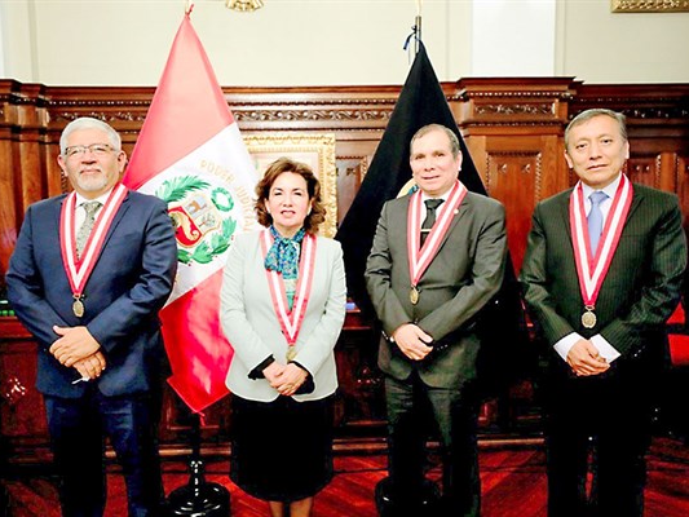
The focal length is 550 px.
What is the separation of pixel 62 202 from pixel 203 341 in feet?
2.55

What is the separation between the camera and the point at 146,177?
235cm

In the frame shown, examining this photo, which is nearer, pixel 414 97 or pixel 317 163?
pixel 414 97

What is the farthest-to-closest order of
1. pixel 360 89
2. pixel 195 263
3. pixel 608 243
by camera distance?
pixel 360 89
pixel 195 263
pixel 608 243

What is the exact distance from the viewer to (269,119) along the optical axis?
360cm

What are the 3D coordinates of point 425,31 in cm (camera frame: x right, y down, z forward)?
(56, -156, 376)

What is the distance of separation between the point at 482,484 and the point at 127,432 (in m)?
1.71

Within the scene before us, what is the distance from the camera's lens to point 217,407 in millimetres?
3046

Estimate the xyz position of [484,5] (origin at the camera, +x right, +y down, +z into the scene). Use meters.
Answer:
(0.87, -1.57, 3.40)

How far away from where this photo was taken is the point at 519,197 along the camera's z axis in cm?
345

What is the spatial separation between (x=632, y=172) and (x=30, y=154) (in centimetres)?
400

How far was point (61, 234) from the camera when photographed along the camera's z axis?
194 centimetres

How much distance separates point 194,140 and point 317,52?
168 centimetres

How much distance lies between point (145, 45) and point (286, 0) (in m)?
0.99

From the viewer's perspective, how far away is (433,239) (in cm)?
196

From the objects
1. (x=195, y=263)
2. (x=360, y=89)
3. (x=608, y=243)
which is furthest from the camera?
(x=360, y=89)

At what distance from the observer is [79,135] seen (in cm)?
197

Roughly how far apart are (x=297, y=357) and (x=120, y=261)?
2.35 feet

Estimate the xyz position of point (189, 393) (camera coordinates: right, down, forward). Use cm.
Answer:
(-66, 58, 234)

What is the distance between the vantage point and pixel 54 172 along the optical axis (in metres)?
3.58

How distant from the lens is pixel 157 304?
1.96 meters

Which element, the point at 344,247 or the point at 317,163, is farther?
the point at 317,163

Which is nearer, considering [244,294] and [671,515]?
[244,294]
